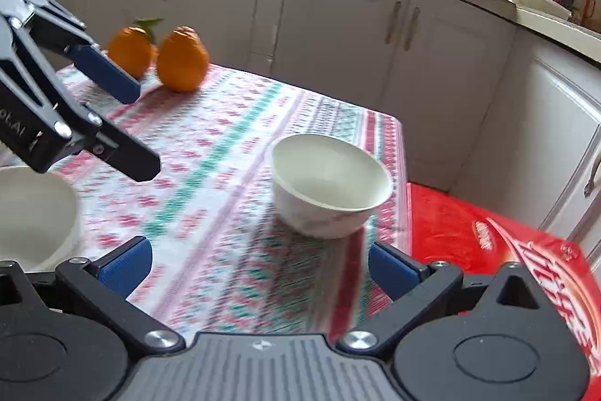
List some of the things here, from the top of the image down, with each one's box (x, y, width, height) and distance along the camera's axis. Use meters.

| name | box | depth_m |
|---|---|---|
| orange fruit | [107, 19, 54, 60] | 0.458 |
| orange fruit | [157, 27, 52, 65] | 0.439 |
| white bowl | [271, 134, 122, 105] | 0.324 |

